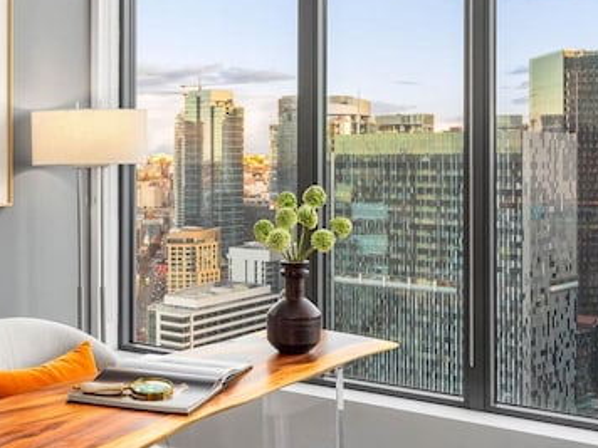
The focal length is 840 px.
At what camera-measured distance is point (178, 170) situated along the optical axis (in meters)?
3.64

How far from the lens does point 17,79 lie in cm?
330

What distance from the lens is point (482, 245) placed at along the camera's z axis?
2890mm

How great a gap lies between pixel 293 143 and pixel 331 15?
51 cm

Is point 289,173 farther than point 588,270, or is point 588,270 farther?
point 289,173

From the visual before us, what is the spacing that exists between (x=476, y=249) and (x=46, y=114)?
165 cm

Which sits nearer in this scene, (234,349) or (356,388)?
(234,349)

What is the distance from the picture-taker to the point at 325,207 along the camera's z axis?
10.7 ft

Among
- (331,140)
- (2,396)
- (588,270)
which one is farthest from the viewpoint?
(331,140)

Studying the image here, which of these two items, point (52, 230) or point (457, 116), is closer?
point (457, 116)

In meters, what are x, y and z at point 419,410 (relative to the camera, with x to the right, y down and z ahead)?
(0.41, 0.64, 2.92)

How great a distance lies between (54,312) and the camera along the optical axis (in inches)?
138

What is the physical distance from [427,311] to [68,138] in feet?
4.79

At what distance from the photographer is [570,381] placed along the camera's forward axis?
2.78 m

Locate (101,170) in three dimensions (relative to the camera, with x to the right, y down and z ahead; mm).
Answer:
(-876, -238, 3685)

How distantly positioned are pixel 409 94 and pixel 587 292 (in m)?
0.92

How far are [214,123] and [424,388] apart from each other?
55.0 inches

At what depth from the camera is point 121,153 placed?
10.2 ft

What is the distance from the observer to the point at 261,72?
3418 millimetres

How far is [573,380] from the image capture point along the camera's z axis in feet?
9.10

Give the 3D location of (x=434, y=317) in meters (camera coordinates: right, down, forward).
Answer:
(0.48, 0.33, 3.01)

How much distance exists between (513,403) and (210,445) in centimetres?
123

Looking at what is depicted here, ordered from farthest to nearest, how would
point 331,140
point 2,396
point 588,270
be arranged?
point 331,140 > point 588,270 > point 2,396
